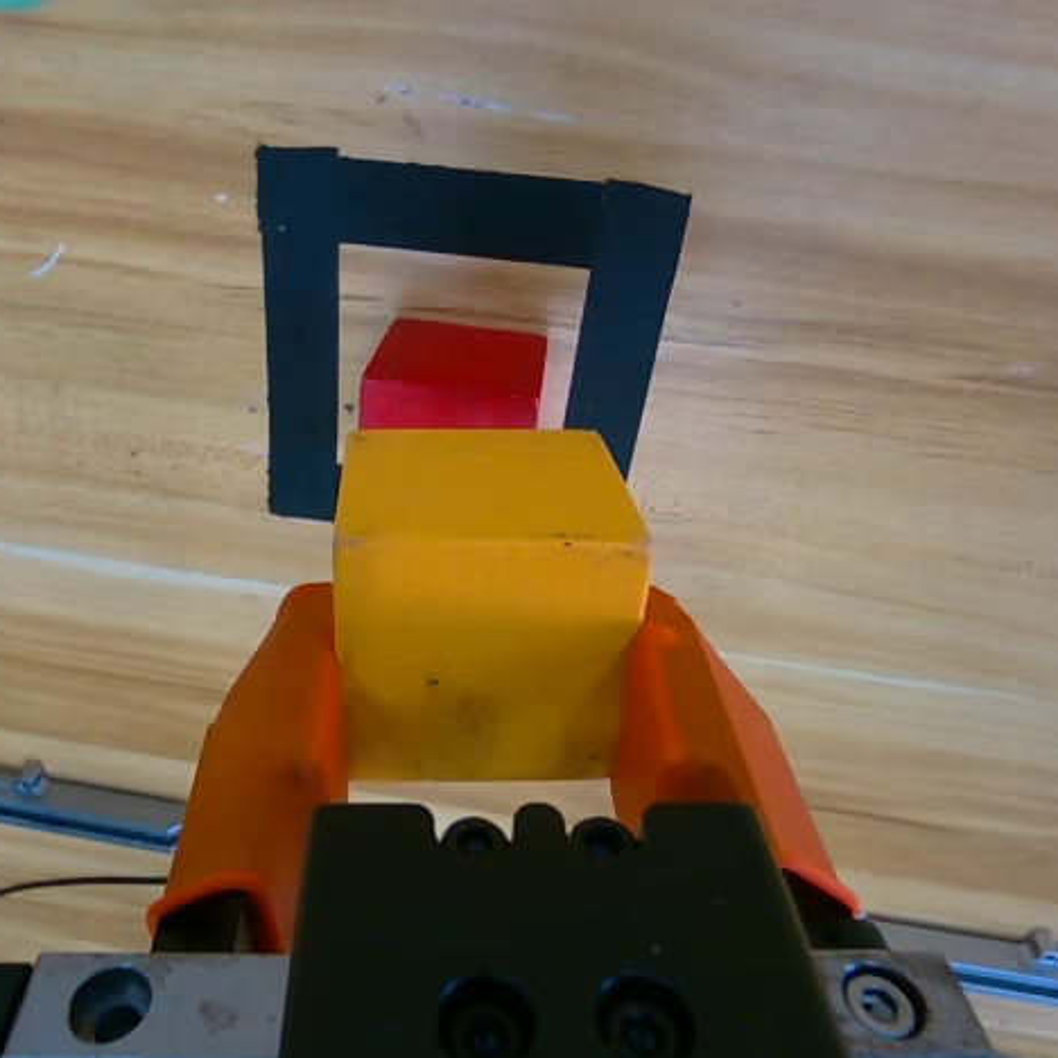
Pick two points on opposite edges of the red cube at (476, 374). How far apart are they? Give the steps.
True size ≈ 4.1 cm
Opposite edges: (365, 374), (543, 374)
Size in pixels = 543 − 365 = 178 px
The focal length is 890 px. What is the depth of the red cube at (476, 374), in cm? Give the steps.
Depth = focal length × true size ÷ size in pixels = 890 × 4.1 ÷ 178 = 20.5 cm
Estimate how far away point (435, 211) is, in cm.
21.1
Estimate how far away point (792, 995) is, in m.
0.066
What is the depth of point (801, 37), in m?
0.181
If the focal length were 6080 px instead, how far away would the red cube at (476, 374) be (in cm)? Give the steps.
Depth = focal length × true size ÷ size in pixels = 6080 × 4.1 ÷ 178 = 140.0 cm
